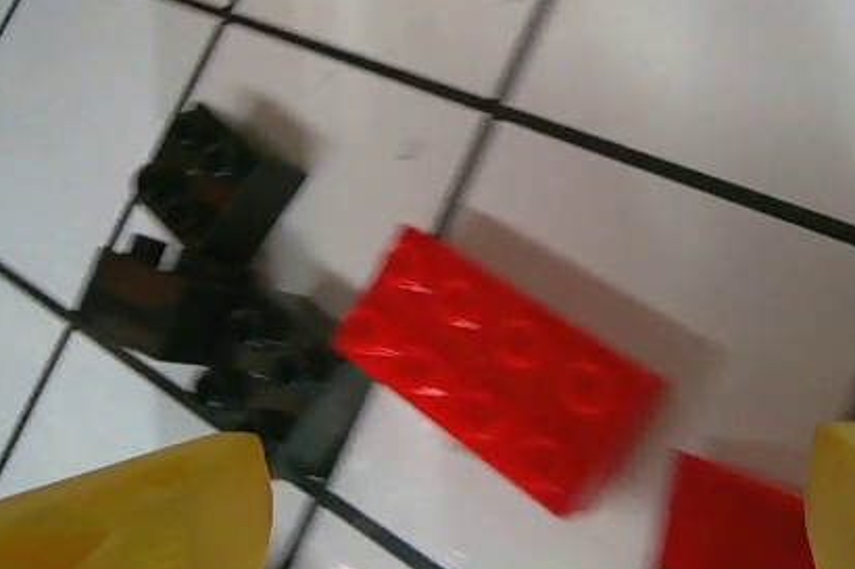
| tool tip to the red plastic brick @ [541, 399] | 6 cm. |
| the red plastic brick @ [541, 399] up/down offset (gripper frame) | Down 4 cm. |
